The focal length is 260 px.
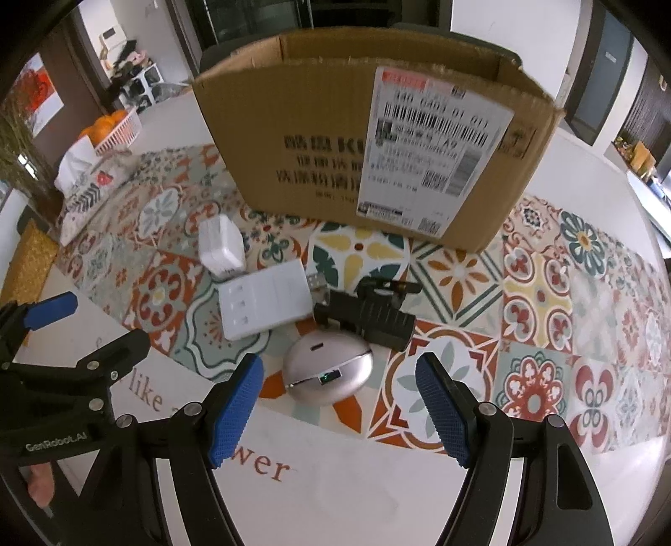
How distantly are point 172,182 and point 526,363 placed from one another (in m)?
0.48

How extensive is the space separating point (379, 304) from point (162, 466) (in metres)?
0.25

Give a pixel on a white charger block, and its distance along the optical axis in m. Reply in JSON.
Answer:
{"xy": [221, 248], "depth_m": 0.185}

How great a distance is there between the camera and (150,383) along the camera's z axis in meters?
0.19

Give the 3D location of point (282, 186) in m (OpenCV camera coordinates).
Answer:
(-0.047, -0.085, 0.199)

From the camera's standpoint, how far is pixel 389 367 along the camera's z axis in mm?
183

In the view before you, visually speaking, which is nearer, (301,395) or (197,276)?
(301,395)

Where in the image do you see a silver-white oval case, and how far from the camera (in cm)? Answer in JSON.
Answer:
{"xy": [327, 370], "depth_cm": 15.7}

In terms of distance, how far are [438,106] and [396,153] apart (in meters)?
0.04

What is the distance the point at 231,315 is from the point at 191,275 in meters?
0.08

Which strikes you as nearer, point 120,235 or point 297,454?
point 297,454

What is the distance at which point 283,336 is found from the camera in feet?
0.65

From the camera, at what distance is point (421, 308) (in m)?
0.20

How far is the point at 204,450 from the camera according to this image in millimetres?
58

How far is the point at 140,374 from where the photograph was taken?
0.19m

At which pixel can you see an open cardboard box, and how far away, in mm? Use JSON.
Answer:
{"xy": [378, 147], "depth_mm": 140}

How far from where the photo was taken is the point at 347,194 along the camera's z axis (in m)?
0.19

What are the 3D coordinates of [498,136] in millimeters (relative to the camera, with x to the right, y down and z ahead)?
(86, -83, 102)

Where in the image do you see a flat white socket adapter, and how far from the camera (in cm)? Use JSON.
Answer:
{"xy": [264, 305], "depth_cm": 19.2}

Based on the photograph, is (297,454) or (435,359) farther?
(297,454)

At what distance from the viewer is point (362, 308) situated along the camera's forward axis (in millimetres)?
175
